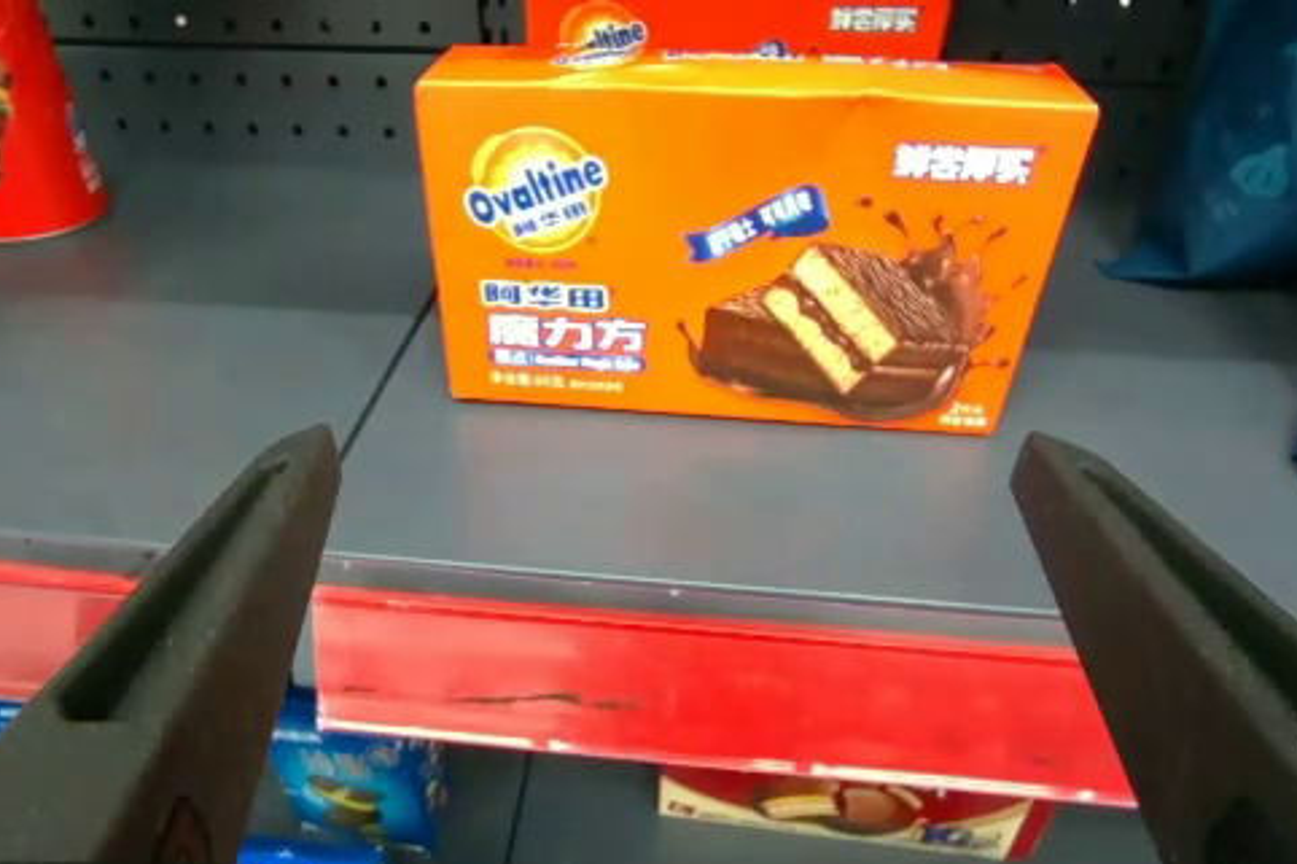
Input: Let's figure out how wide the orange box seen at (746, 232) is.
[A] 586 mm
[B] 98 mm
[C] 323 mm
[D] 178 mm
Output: [B] 98 mm
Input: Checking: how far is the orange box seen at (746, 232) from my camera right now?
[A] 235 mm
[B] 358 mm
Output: [A] 235 mm
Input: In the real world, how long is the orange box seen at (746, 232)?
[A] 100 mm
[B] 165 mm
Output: [B] 165 mm
